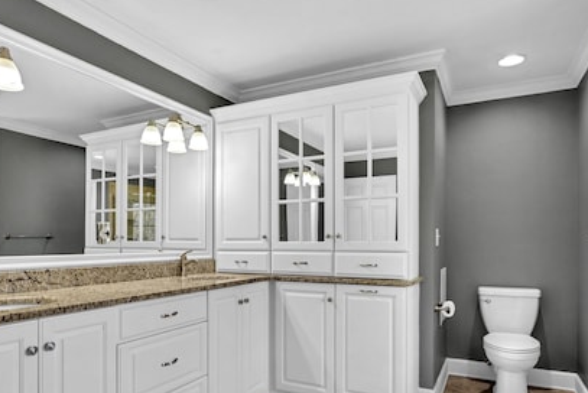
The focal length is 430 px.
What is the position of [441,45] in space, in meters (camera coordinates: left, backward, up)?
(-0.95, -2.90, 0.97)

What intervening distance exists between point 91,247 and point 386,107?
1.99 metres

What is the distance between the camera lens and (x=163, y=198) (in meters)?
2.93

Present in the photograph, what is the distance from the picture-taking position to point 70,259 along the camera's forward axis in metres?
2.24

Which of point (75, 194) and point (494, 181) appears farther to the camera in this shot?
point (494, 181)

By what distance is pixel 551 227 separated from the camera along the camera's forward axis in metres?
3.47

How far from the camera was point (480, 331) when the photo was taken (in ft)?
11.8

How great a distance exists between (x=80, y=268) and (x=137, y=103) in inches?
42.6

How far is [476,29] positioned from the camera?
270 cm

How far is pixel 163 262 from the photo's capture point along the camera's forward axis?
2861 mm

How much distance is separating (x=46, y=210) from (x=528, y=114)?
11.7ft

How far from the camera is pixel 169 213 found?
116 inches

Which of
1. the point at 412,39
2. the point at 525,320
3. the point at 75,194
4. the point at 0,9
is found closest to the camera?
the point at 0,9

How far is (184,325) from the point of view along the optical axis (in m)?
2.18

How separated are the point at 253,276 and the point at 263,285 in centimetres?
11

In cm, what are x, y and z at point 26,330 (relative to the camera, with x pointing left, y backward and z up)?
(93, -142, -47)

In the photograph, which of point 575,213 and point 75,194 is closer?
point 75,194

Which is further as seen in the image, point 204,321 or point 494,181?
point 494,181

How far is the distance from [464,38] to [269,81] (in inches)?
55.6

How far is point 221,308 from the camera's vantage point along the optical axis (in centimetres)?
249

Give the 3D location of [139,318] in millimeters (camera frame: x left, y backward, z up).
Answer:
(712, -1904, -563)

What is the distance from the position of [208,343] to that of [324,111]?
1.69m

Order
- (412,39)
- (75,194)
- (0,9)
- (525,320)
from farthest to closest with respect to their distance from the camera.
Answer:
1. (525,320)
2. (412,39)
3. (75,194)
4. (0,9)
